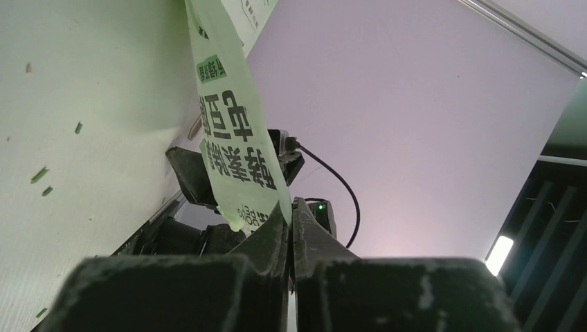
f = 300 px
1. Tell me the distance between the camera and the spot at pixel (x=439, y=147). Give it in cm.
approx. 83.7 cm
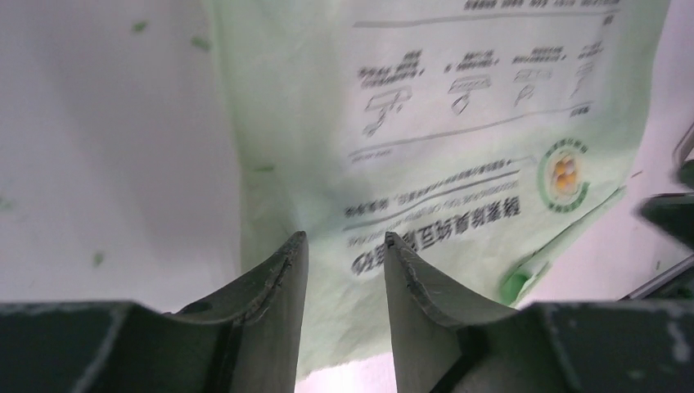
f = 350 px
2. Tell me the distance between the camera and the spot at pixel (x=452, y=159). Give it in cm.
approx. 17.6 cm
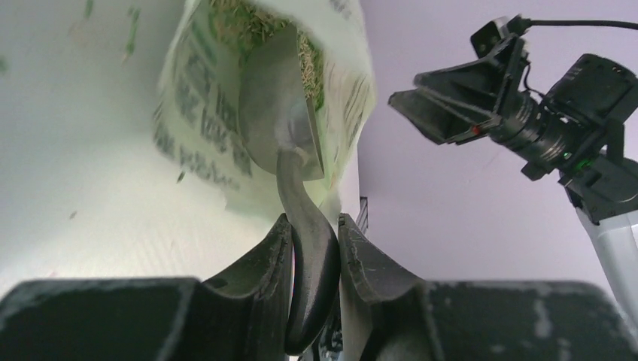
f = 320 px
3. Tell me the distance between the camera and the spot at pixel (x=596, y=266). Give it in cm.
approx. 68.0 cm
